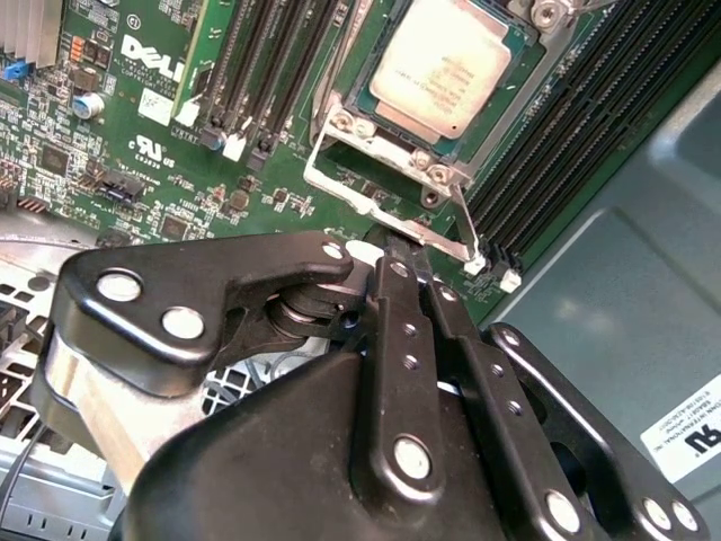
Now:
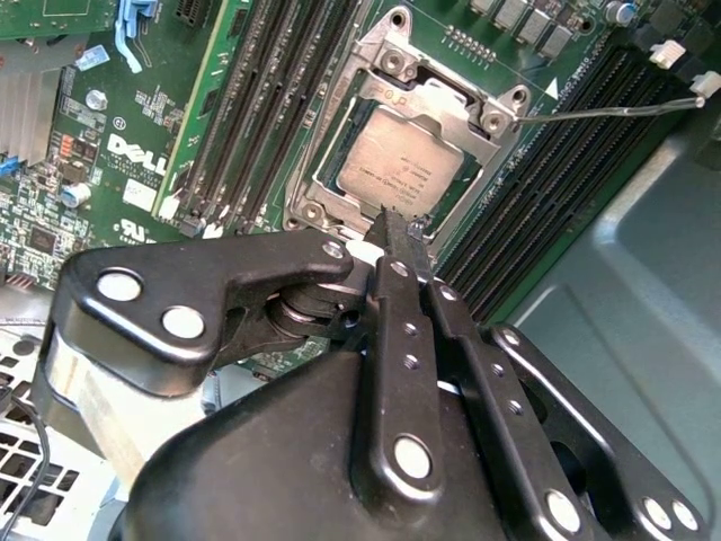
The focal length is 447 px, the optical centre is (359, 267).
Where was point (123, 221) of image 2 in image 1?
[139, 138]
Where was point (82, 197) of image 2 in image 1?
[95, 108]
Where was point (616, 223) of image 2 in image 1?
[676, 137]
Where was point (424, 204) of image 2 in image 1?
[464, 113]
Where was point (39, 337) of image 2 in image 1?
[54, 273]
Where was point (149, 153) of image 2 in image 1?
[166, 58]
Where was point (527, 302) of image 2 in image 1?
[570, 231]
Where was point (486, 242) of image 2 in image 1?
[529, 161]
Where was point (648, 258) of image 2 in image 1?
[717, 166]
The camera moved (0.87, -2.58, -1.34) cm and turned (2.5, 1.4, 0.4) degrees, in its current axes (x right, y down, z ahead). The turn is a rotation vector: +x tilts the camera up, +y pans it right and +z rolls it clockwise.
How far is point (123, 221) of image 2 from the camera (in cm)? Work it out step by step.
In image 1: (139, 138)
Lens distortion: small
With the camera's turn undone = (139, 138) rotated by (-2.5, -1.4, -0.4) degrees = (127, 159)
Disparity in y = 159 - 221 = -62 px
Pixels from centre = 159 - 267 = -108 px
Depth = (focal length * move down - pixels from centre * move ahead) / disparity = (447 * (-2.58) - (-108) * (-1.34)) / (-62) = (-1153.26 - 144.72) / (-62) = -1297.98 / (-62) = 20.9 cm
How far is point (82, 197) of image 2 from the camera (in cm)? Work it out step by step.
In image 1: (95, 108)
Lens distortion: small
With the camera's turn undone = (95, 108) rotated by (-2.5, -1.4, -0.4) degrees = (83, 129)
Disparity in y = 129 - 197 = -68 px
Pixels from centre = 129 - 267 = -138 px
Depth = (focal length * move down - pixels from centre * move ahead) / disparity = (447 * (-2.58) - (-138) * (-1.34)) / (-68) = (-1153.26 - 184.92) / (-68) = -1338.18 / (-68) = 19.7 cm
